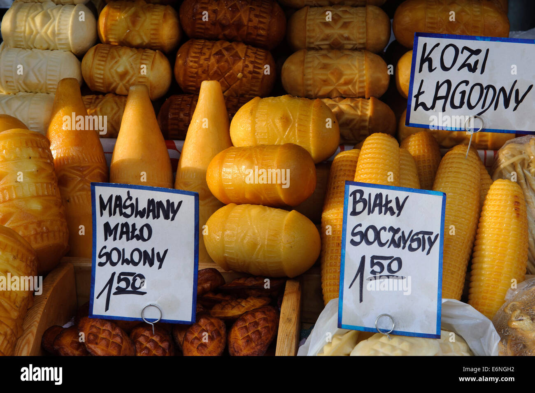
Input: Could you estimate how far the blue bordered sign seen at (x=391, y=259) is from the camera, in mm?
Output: The blue bordered sign seen at (x=391, y=259) sits about 686 mm away.
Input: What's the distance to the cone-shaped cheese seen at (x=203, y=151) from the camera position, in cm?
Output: The depth is 88.3 cm.
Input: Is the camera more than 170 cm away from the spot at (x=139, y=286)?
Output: no
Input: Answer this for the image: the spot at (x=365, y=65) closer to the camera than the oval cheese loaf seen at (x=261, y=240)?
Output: no
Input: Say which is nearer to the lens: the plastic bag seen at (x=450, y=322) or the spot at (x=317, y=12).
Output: The plastic bag seen at (x=450, y=322) is closer to the camera.
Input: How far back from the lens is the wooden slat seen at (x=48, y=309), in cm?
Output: Around 76.6 cm.
